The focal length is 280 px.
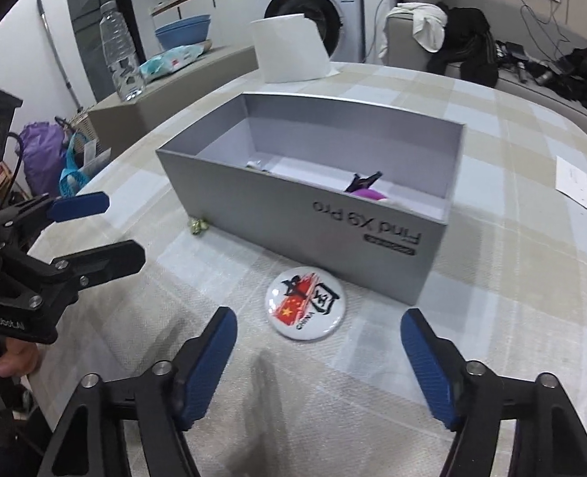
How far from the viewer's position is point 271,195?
13.2 cm

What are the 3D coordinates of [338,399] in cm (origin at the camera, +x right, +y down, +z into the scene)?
(1.9, 7.5, 11.1)

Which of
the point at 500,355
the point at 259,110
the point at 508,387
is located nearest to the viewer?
the point at 508,387

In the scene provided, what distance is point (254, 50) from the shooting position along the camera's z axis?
541 millimetres

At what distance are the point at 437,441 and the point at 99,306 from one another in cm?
22.7

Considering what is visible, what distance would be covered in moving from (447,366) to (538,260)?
0.454ft

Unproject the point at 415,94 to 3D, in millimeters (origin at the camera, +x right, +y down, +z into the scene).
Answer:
(170, -208, 327)

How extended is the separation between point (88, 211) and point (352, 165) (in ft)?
0.73

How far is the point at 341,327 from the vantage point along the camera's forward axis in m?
0.14

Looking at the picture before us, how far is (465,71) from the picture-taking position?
74.9cm

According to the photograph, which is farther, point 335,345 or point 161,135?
point 161,135

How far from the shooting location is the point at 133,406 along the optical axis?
0.06 m

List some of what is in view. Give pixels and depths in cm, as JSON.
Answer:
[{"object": "small yellow-green charm", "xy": [198, 225], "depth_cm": 19.5}, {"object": "black-and-purple trinket", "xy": [364, 185], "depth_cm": 15.5}, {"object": "round white badge", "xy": [306, 302], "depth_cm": 14.1}, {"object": "white paper roll", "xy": [292, 49], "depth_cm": 37.3}, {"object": "grey open box", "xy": [312, 214], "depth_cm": 12.5}]

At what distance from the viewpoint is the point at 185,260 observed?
182mm

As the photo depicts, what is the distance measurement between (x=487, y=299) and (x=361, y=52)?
140.7 cm

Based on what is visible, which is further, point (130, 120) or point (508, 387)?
point (130, 120)

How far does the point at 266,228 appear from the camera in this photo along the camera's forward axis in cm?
15.6

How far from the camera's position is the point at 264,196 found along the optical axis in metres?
0.14
